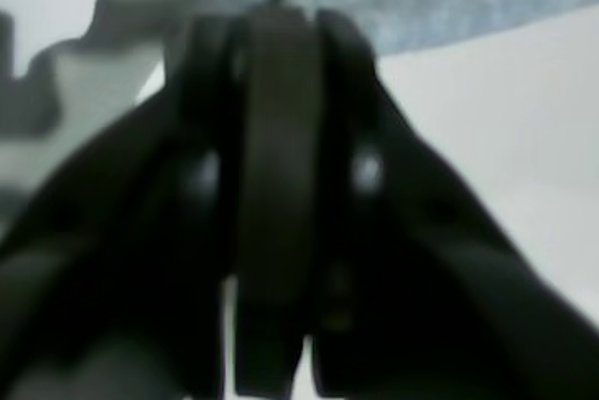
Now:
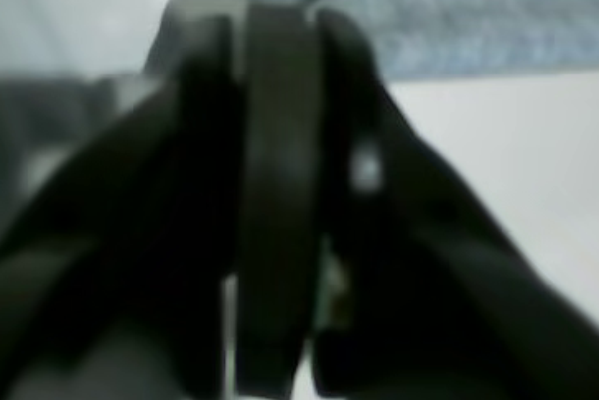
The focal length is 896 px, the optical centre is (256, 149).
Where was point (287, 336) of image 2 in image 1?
on the gripper
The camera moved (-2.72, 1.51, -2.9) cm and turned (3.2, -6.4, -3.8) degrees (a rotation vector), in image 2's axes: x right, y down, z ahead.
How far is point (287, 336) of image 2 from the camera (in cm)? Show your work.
Same point in image 1: it moves with the camera, so can't triangulate
Depth ≈ 10.8 cm
